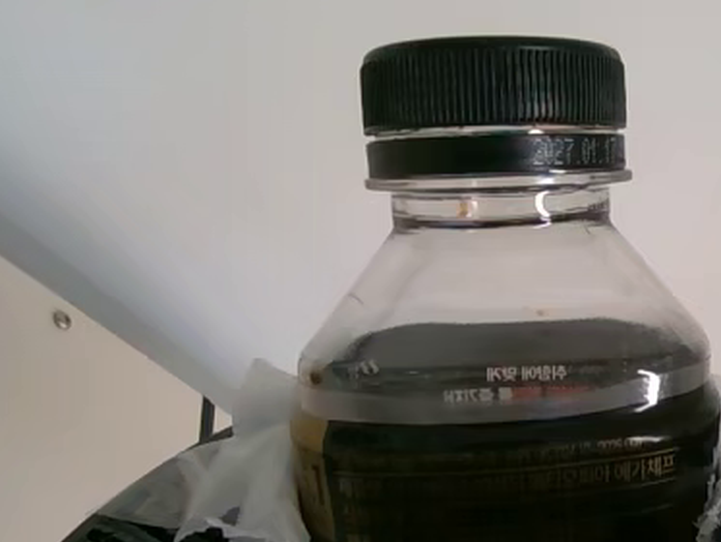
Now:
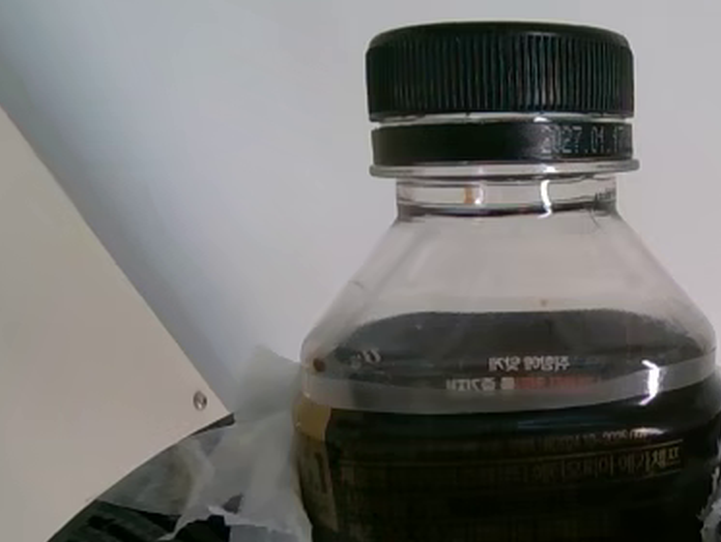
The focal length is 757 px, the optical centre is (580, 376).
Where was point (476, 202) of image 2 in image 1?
moved
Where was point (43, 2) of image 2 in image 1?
out of view
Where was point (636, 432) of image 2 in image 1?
moved
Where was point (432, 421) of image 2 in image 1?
moved
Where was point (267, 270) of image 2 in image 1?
[103, 149]
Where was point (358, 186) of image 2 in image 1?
[168, 29]
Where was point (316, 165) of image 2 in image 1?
[108, 11]
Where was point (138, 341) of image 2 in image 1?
out of view
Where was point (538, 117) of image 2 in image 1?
moved
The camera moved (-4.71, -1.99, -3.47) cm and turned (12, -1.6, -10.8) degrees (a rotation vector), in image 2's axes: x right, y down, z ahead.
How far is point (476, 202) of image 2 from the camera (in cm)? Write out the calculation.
In image 1: it moved, so can't triangulate
Depth by eye ~ 9.9 cm
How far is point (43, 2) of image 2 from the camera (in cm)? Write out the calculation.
In image 1: out of view, so can't triangulate
Depth by eye ~ 44.4 cm
